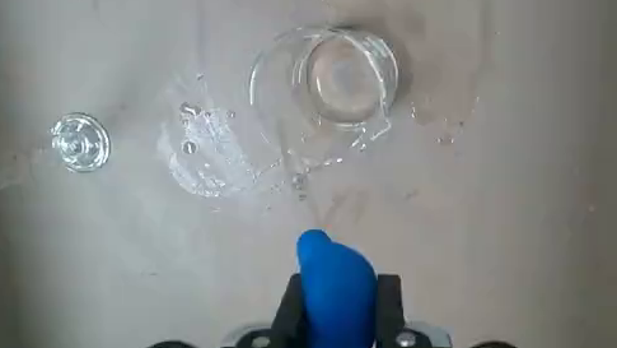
jaw tip to the pipette located at (336, 300) distance ... 2.6 cm.
